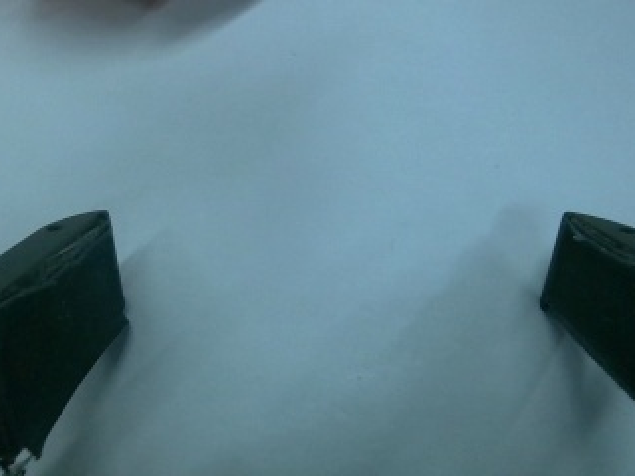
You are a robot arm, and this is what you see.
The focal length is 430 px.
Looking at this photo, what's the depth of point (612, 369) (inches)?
2.9

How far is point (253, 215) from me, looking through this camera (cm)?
10.5

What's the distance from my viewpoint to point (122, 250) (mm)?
99

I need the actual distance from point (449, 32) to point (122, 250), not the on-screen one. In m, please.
0.114

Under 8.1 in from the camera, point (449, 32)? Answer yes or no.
yes

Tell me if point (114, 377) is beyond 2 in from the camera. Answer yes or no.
yes

